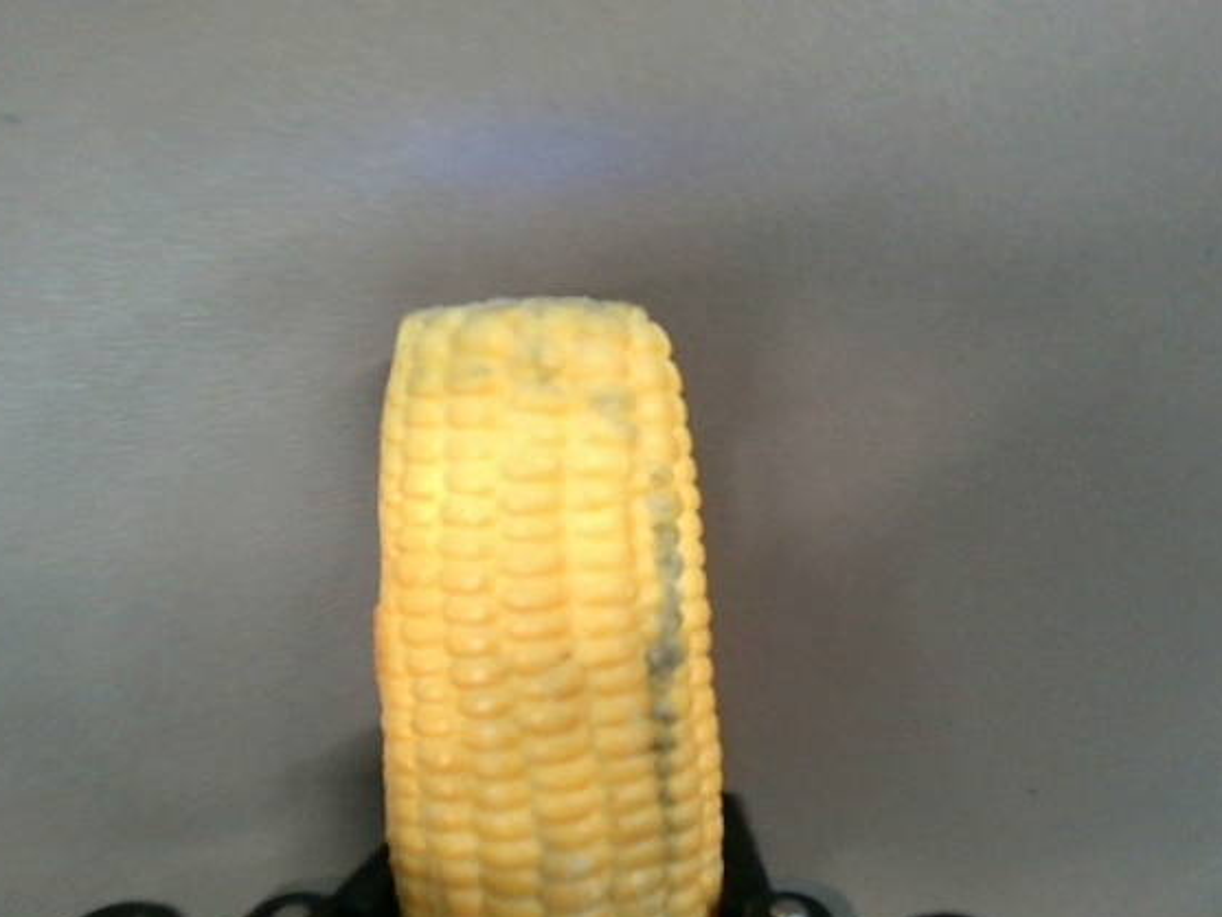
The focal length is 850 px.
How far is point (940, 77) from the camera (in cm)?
12.6
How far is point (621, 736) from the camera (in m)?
0.111
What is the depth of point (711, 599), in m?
0.145
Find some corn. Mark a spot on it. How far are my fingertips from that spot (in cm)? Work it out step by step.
Where the fingertips would meet: at (585, 839), depth: about 16.4 cm
Corn: at (556, 823), depth: about 11.0 cm
Forward = object depth - fingertip depth = 11.0 - 16.4 = -5.4 cm
Right of the fingertips: about 0.0 cm
Down from the fingertips: about -2.2 cm
Straight-line distance = sqrt(forward^2 + right^2 + down^2) = sqrt((-5.4)^2 + 0.0^2 + (-2.2)^2) = 5.8 cm
